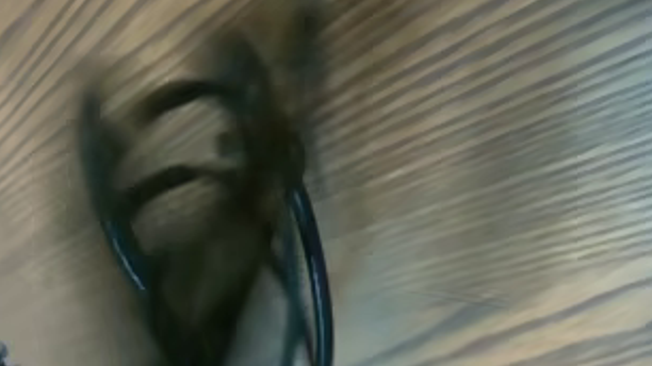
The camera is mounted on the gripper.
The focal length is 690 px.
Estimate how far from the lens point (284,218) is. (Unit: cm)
around 22.2 cm
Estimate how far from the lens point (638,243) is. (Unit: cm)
around 16.1 cm
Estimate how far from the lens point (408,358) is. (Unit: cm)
around 23.7 cm
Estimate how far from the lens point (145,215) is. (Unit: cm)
around 26.2 cm
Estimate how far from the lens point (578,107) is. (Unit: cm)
around 14.6 cm
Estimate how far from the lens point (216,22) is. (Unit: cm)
around 18.2 cm
